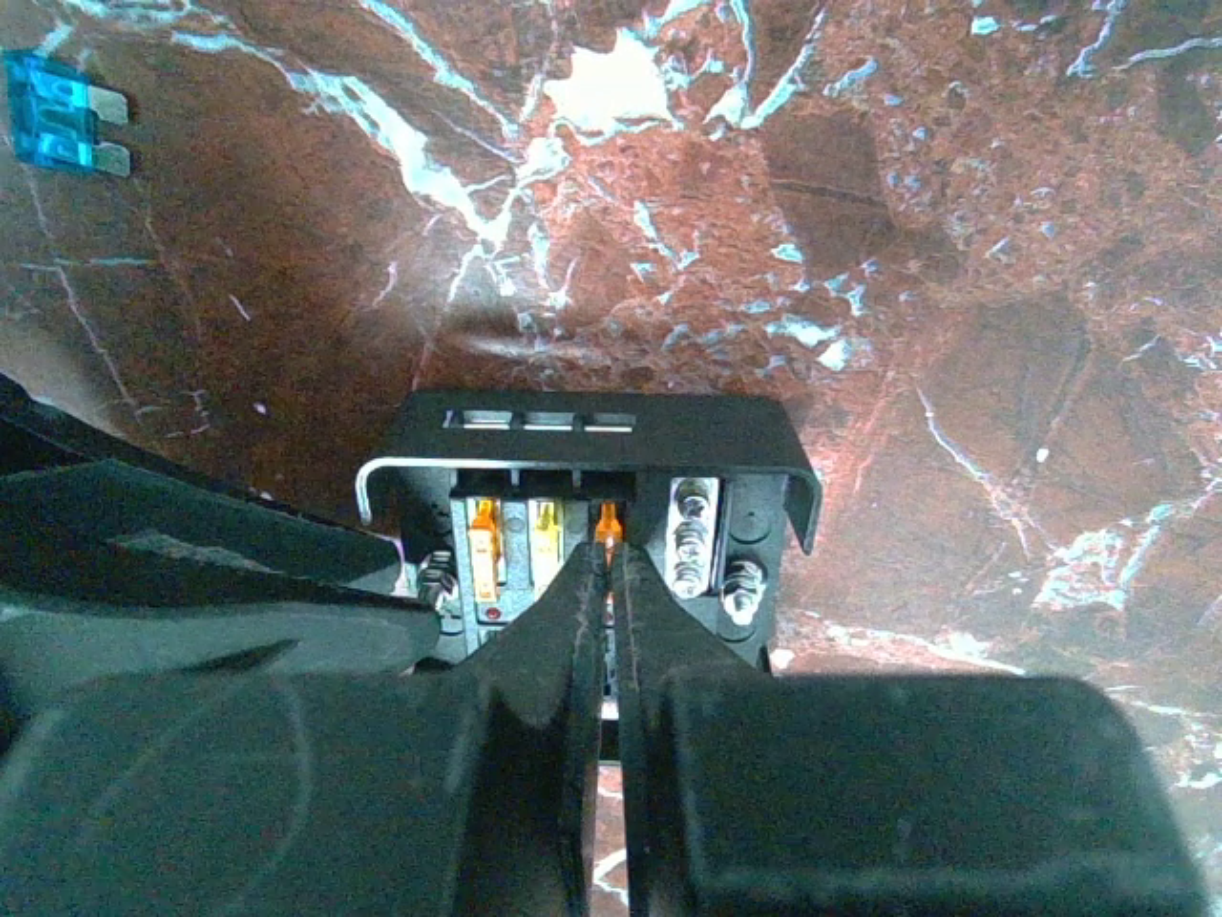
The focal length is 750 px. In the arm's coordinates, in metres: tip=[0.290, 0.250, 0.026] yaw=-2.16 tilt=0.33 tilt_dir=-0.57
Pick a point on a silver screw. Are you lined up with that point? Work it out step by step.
Silver screw: at (745, 574)
Going straight down, the gripper lands at: (588, 538)
Error right in the picture: about 0.035 m
Error up in the picture: about -0.016 m
Picture right, in the arm's axes = (cos(yaw), sin(yaw)) = (cos(-2.16), sin(-2.16)) = (-0.556, -0.831)
Picture up, in the arm's axes = (-sin(yaw), cos(yaw)) = (0.831, -0.556)
Move = error right * picture right + error up * picture up = 0.035 * (-0.556, -0.831) + (-0.016) * (0.831, -0.556) = (-0.033, -0.020) m
Target = tip + move = (0.290, 0.250) + (-0.033, -0.020) = (0.257, 0.230) m
Length of the move = sqrt((-0.033)^2 + (-0.020)^2) = 0.039 m
Lined up (within 0.02 m)? 0.039 >= 0.02, so no
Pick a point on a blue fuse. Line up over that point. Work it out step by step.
Blue fuse: at (58, 109)
Going straight down, the gripper lands at: (588, 538)
Error right in the picture: about -0.095 m
Error up in the picture: about 0.079 m
Picture right, in the arm's axes = (cos(yaw), sin(yaw)) = (cos(-2.16), sin(-2.16)) = (-0.556, -0.831)
Picture up, in the arm's axes = (-sin(yaw), cos(yaw)) = (0.831, -0.556)
Move = error right * picture right + error up * picture up = -0.095 * (-0.556, -0.831) + 0.079 * (0.831, -0.556) = (0.118, 0.035) m
Target = tip + move = (0.290, 0.250) + (0.118, 0.035) = (0.408, 0.285) m
Length of the move = sqrt(0.118^2 + 0.035^2) = 0.123 m
Lined up before the move (within 0.02 m)? 0.123 >= 0.02, so no
